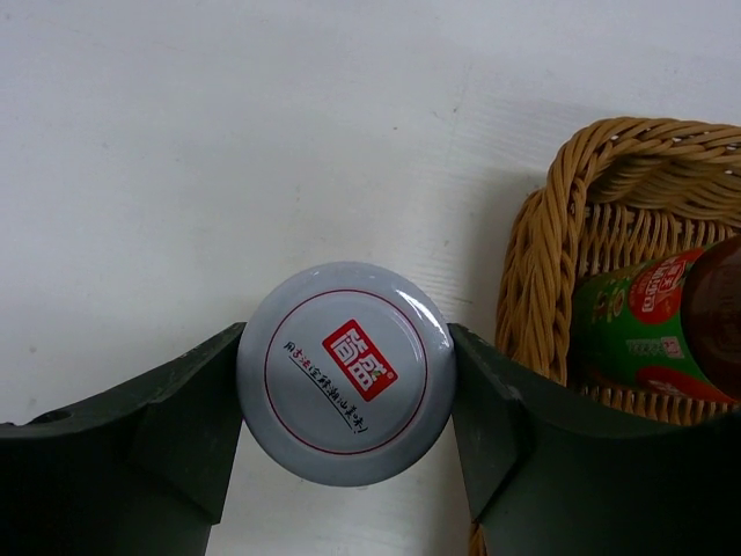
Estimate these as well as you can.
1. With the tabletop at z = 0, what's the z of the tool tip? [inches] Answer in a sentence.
The tips are 2.8 in up.
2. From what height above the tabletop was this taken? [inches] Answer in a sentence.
It's 8.7 in up.
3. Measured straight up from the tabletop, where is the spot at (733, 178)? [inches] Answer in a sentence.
It's 1.8 in up.
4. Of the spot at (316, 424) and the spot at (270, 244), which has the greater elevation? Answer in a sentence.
It's the spot at (316, 424).
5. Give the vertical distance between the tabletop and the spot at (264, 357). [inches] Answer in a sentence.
It's 3.8 in up.
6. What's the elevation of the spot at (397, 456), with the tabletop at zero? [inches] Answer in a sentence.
It's 3.8 in up.
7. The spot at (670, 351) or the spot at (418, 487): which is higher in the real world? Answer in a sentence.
It's the spot at (670, 351).
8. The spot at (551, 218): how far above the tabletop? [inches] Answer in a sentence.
It's 2.4 in up.
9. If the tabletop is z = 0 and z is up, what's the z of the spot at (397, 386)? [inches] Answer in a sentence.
Its height is 3.9 in.
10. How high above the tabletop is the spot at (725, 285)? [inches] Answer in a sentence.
Its height is 4.1 in.
